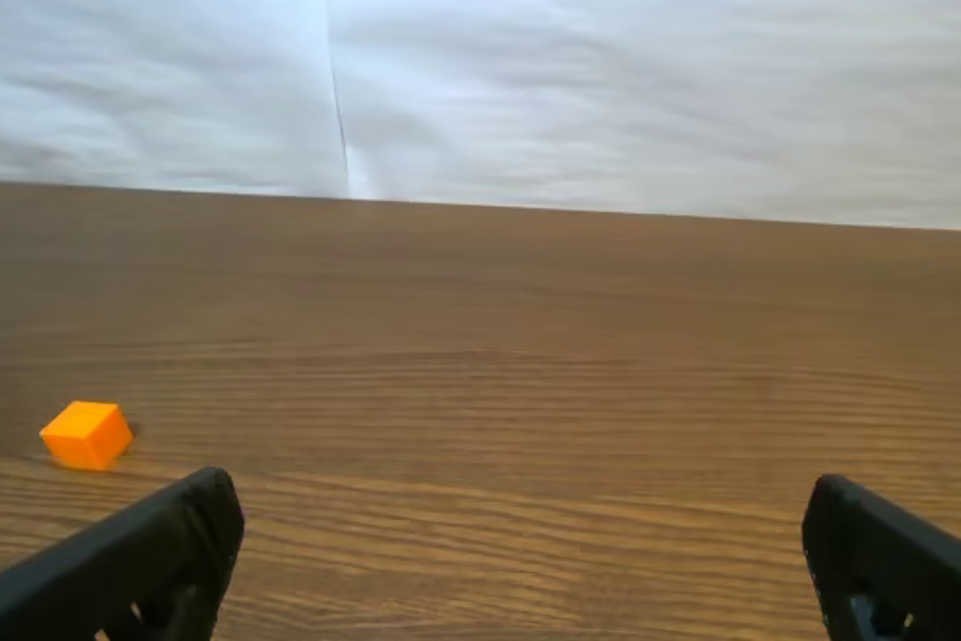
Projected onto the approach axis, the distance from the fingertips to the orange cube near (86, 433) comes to 170 mm.
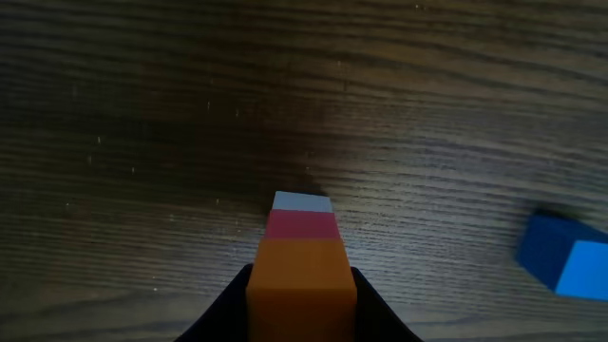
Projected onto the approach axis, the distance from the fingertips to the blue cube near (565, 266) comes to 34 mm.
